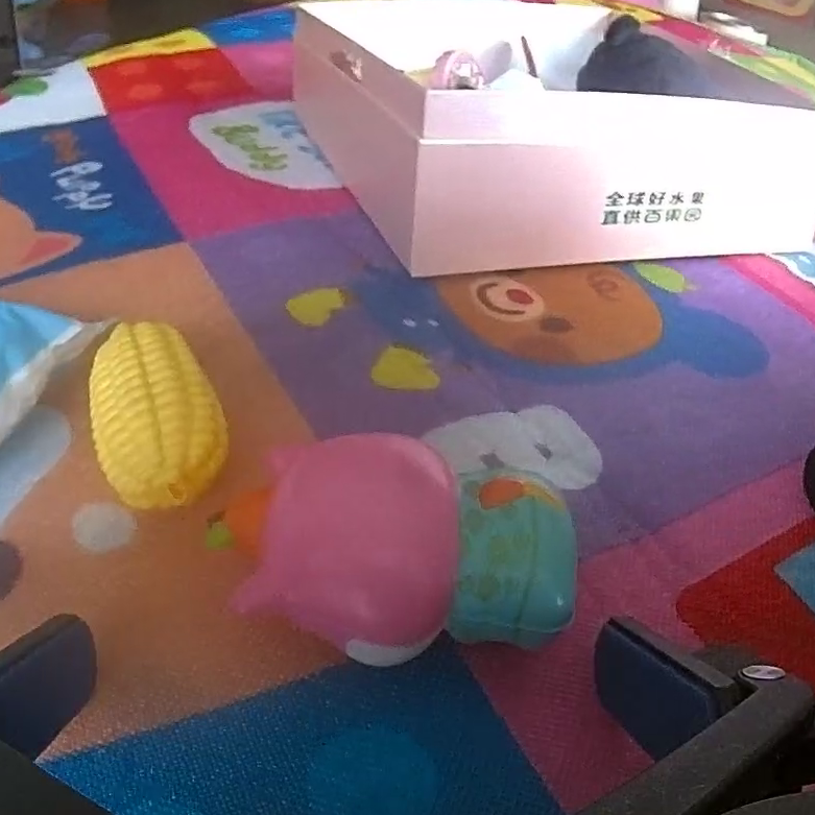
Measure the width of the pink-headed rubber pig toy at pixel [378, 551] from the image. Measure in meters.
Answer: Around 0.061 meters
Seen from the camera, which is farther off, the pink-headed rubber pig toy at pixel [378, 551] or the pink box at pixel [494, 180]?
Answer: The pink box
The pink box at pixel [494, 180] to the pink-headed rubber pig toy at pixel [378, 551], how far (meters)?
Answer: Around 0.161 meters
